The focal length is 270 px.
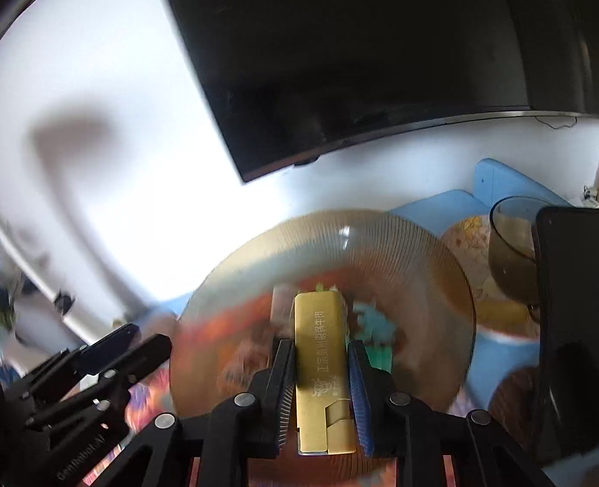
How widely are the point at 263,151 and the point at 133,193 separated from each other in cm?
21.2

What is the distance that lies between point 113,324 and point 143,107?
0.367 meters

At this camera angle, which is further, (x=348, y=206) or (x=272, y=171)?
(x=348, y=206)

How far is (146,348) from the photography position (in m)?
0.125

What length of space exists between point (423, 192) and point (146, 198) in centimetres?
41.5

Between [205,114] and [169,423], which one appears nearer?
[169,423]

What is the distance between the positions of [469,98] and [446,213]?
0.616 feet

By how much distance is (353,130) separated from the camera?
0.232 metres

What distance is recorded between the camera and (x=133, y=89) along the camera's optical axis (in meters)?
0.241

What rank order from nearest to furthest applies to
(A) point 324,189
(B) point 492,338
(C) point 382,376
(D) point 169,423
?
(D) point 169,423 < (C) point 382,376 < (B) point 492,338 < (A) point 324,189

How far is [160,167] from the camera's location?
307 millimetres

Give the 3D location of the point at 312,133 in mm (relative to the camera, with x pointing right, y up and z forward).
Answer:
(11, 100, 229)

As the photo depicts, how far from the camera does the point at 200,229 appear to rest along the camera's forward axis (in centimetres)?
36.6

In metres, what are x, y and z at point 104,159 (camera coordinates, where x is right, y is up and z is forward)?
(-0.263, 0.123, 0.277)

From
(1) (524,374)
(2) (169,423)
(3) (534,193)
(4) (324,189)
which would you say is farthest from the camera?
(4) (324,189)

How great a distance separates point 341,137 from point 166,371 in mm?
340

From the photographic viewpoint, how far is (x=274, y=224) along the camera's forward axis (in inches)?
15.14

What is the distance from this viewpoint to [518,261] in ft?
0.543

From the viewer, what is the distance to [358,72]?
0.201m

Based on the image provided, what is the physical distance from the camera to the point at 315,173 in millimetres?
355

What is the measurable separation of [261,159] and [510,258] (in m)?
0.237

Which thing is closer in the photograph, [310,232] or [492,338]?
[492,338]

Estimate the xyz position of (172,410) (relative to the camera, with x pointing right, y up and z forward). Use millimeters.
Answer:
(-152, -184, 238)
